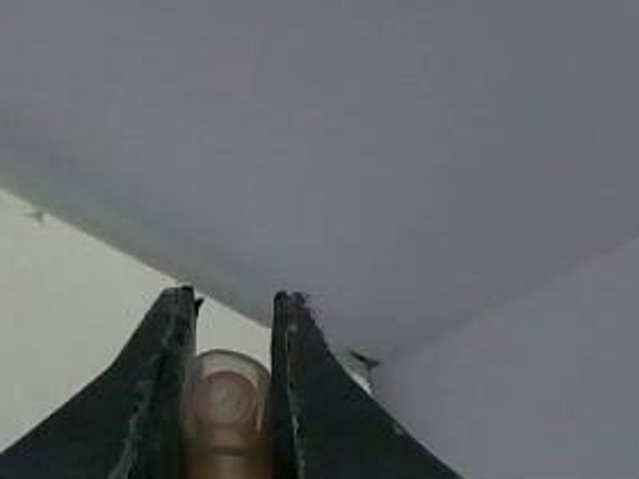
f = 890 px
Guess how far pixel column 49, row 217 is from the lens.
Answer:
approx. 66.4 centimeters
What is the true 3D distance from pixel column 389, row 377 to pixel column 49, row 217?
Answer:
approx. 49.8 centimeters
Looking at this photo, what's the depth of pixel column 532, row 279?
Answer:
approx. 94.0 centimeters
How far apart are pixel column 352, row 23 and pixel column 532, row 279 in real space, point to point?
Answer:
approx. 42.8 centimeters
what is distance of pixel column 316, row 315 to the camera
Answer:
approx. 92.4 centimeters
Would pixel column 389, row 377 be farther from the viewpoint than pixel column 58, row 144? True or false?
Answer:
true
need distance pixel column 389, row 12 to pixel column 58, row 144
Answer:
approx. 26.4 centimeters
